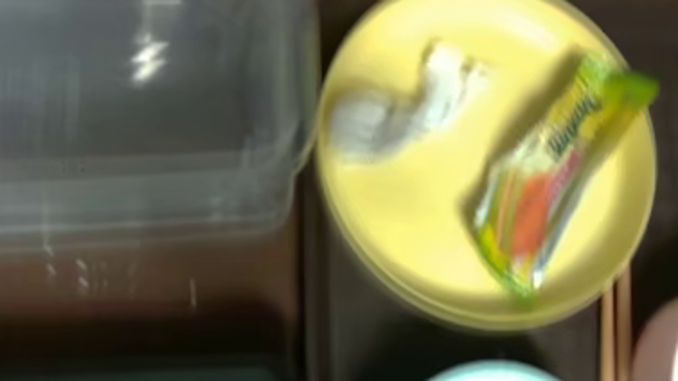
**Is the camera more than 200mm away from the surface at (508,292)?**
yes

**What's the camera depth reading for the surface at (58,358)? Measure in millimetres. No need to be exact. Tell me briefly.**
From the viewpoint of this photo, the surface at (58,358) is 263mm away.

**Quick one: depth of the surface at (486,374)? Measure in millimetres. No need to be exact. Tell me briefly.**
Relative to the camera, the surface at (486,374) sits at a depth of 272mm.

